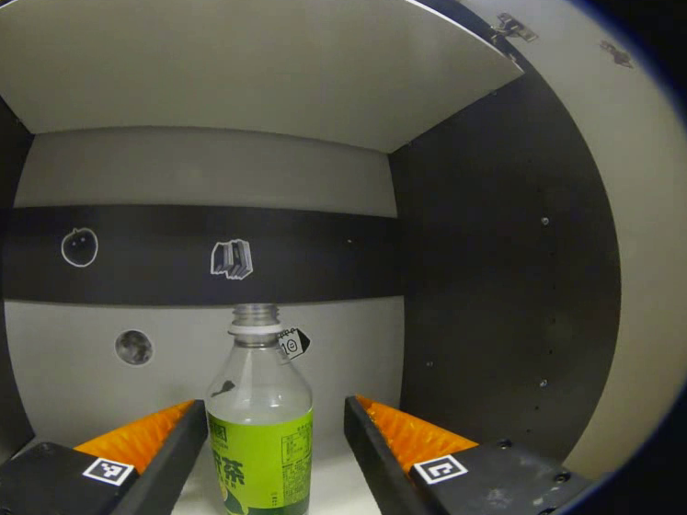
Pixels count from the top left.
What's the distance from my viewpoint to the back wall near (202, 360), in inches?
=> 9.9 in.
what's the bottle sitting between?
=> the bottle is between the two gripper fingers.
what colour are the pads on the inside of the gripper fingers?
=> bright orange
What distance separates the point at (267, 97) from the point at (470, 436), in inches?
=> 18.6 in.
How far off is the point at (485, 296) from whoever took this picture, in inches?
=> 11.0 in.
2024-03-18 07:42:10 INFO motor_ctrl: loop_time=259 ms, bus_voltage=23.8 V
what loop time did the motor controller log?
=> the logged loop time was 259 ms.
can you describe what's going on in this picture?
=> a gripper with two fingers is reaching into a box-like compartment with pale and dark panels. a clear plastic bottle with a green label stands in front of it with its cap off. there are a few stickers on the back wall, including one that looks like a moon.
